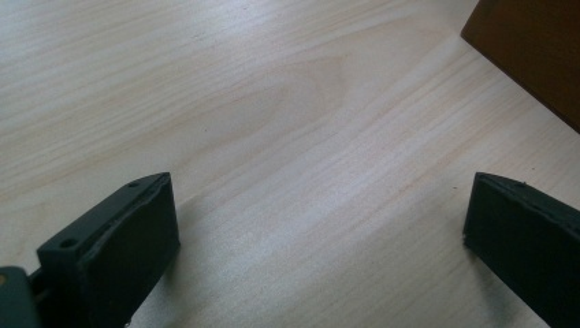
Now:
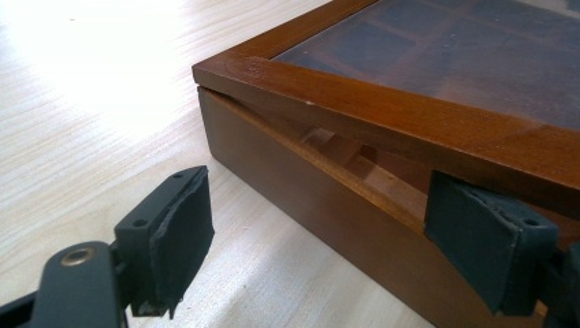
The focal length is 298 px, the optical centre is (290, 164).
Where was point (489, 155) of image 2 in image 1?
out of view
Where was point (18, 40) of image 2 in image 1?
out of view
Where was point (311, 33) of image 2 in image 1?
out of view
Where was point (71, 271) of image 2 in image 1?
on the gripper
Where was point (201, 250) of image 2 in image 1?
on the gripper
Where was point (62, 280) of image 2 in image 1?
on the gripper
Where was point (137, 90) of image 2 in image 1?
out of view
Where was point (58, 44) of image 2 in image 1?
out of view
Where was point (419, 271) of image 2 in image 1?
out of view
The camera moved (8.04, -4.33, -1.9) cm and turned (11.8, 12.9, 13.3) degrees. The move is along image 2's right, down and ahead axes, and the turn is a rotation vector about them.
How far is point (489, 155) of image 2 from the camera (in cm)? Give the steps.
In image 1: out of view, so can't triangulate
Depth by eye ≈ 7.4 cm
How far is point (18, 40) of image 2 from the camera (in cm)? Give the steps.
In image 1: out of view, so can't triangulate
Depth by eye ≈ 25.5 cm
